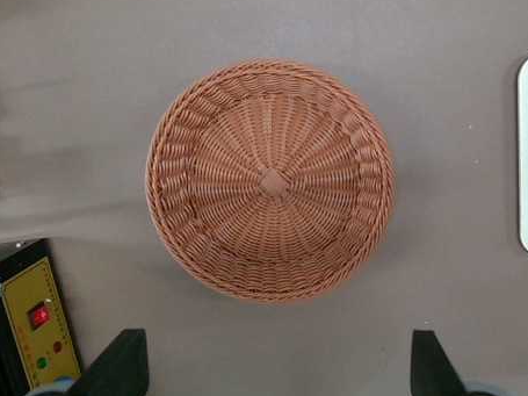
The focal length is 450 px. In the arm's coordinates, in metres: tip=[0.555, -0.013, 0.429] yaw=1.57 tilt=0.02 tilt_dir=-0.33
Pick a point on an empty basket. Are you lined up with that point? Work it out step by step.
Empty basket: at (161, 175)
Where the gripper would land: (307, 173)
Offset right in the picture ≈ -0.174 m
Offset up in the picture ≈ 0.003 m
Picture right, in the arm's axes = (cos(yaw), sin(yaw)) = (cos(1.57), sin(1.57)) = (0.001, 1.000)
Picture up, in the arm's axes = (-sin(yaw), cos(yaw)) = (-1.000, 0.001)
Move = offset right · picture right + offset up · picture up = -0.174 · (0.001, 1.000) + 0.003 · (-1.000, 0.001) = (-0.003, -0.174) m
New position = tip + move = (0.555, -0.013) + (-0.003, -0.174) = (0.552, -0.187) m
Length of the move = √((-0.003)² + (-0.174)²) = 0.174 m
Lined up (within 0.02 m)? 0.174 ≥ 0.02, so no
